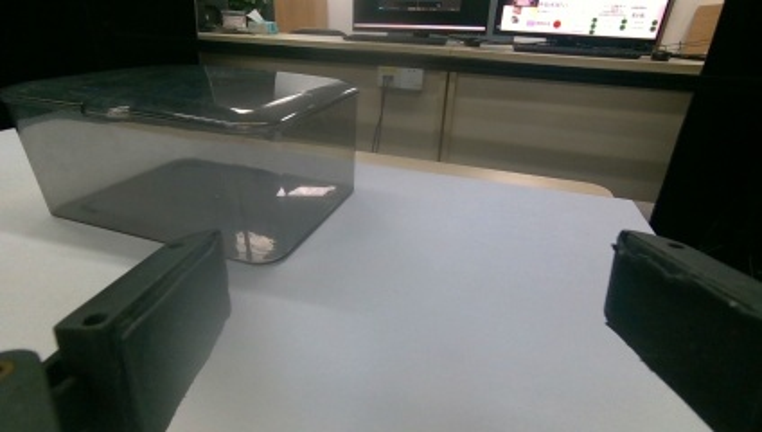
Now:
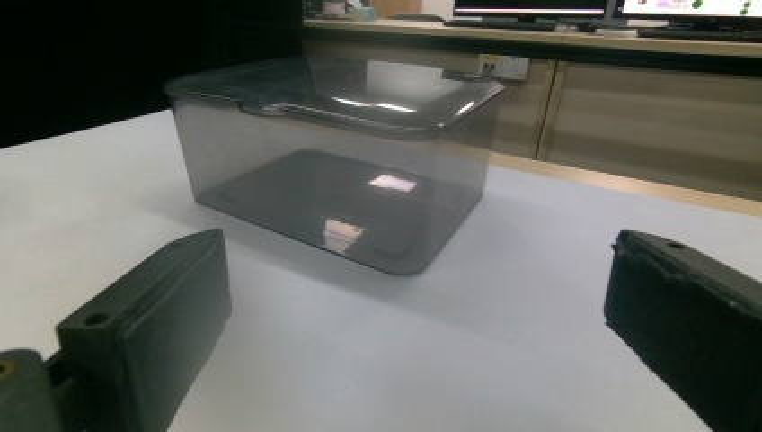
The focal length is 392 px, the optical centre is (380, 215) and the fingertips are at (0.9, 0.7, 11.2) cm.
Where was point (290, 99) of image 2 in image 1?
[135, 102]
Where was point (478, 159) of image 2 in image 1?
[341, 156]
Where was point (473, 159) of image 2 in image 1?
[334, 156]
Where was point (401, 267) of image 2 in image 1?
[261, 256]
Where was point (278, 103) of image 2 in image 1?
[121, 105]
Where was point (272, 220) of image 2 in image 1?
[137, 226]
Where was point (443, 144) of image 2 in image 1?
[285, 139]
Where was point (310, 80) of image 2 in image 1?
[166, 85]
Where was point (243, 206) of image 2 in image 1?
[109, 215]
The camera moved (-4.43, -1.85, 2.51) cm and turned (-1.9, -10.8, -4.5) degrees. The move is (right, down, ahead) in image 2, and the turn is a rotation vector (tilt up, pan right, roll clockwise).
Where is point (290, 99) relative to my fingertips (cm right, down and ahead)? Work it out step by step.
Match in image 1: (135, 102)
Lens distortion: small
Without the rotation = (135, 102) rotated by (1.9, 10.8, 4.5) degrees = (235, 84)
Shift in x = 235 - 290 = -55 px
Pixels from centre = 235 - 380 = -145 px
Depth = (focal length * move right - pixels from centre * move ahead) / shift = (392 * (-4.43) - (-145) * 2.51) / (-55) = (-1736.56 - (-363.95)) / (-55) = -1372.61 / (-55) = 25.0 cm
Right of the camera = (x - centre x) * depth / focal length = (290 - 380) * 25.0 / 392 = -5.7 cm
Down from the camera = (y - centre y) * depth / focal length = (99 - 215) * 25.0 / 392 = -7.4 cm
Offset = (right, down, depth) - fingertips = (-5.7, -7.4, 25.0) - (0.9, 0.7, 11.2) = (-6.6, -8.1, 13.8) cm
Is that point where the fingertips would close? no
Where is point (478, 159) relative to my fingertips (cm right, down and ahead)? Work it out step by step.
Match in image 1: (341, 156)
Lens distortion: small
Without the rotation = (341, 156) rotated by (1.9, 10.8, 4.5) degrees = (420, 143)
Shift in x = 420 - 478 = -58 px
Pixels from centre = 420 - 380 = 40 px
Depth = (focal length * move right - pixels from centre * move ahead) / shift = (392 * (-4.43) - 40 * 2.51) / (-58) = (-1736.56 - 100.4) / (-58) = -1836.96 / (-58) = 31.7 cm
Right of the camera = (x - centre x) * depth / focal length = (478 - 380) * 31.7 / 392 = 7.9 cm
Down from the camera = (y - centre y) * depth / focal length = (159 - 215) * 31.7 / 392 = -4.5 cm
Offset = (right, down, depth) - fingertips = (7.9, -4.5, 31.7) - (0.9, 0.7, 11.2) = (7.0, -5.2, 20.5) cm
Is that point where the fingertips would close? no
